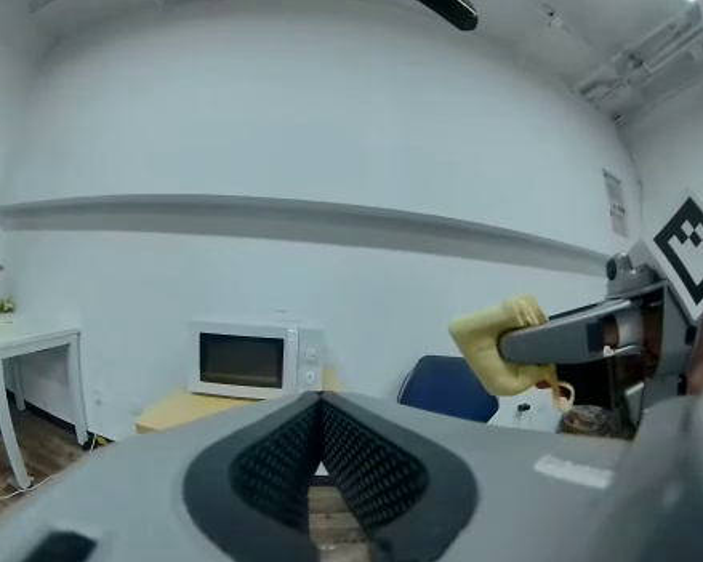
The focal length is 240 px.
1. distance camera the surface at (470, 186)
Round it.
~128 cm.
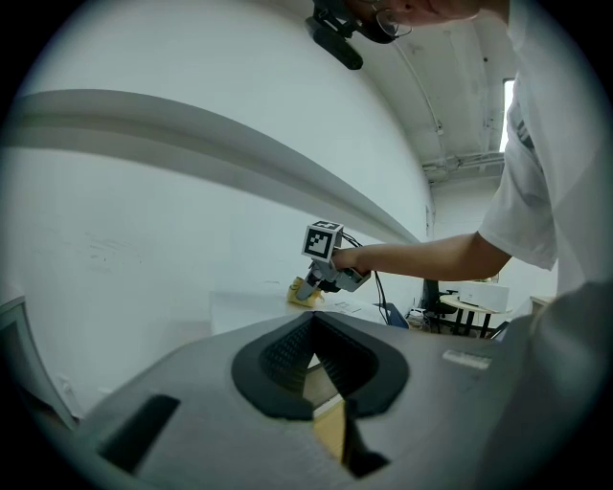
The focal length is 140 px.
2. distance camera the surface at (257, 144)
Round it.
~48 cm.
